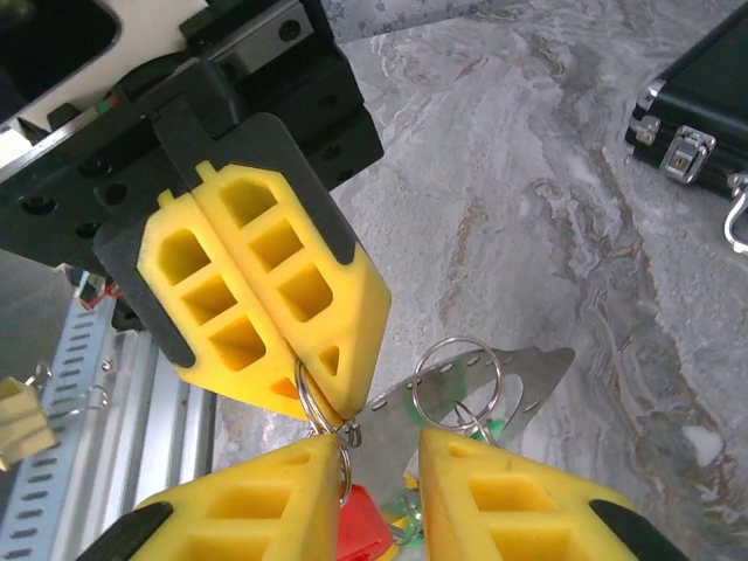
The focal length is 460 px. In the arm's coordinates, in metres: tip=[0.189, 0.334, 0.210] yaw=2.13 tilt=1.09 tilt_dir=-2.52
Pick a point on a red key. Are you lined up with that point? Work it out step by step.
Red key: pixel (362, 542)
Where the gripper would land if lowered straight down: (425, 557)
Error right in the image ≈ -0.010 m
Error up in the image ≈ -0.012 m (measured parallel to the ground, though from here the point appears above the landing spot)
Image right, in the arm's axes = (cos(yaw), sin(yaw)) = (cos(2.13), sin(2.13)) = (-0.531, 0.848)
Image up, in the arm's axes = (-sin(yaw), cos(yaw)) = (-0.848, -0.531)
Move = error right × image right + error up × image up = -0.010 × (-0.531, 0.848) + (-0.012) × (-0.848, -0.531) = (0.015, -0.002) m
New position = tip + move = (0.189, 0.334) + (0.015, -0.002) = (0.204, 0.332) m
Distance to move = √(0.015² + (-0.002)²) = 0.015 m
Lined up (within 0.02 m)? 0.015 < 0.02, so yes
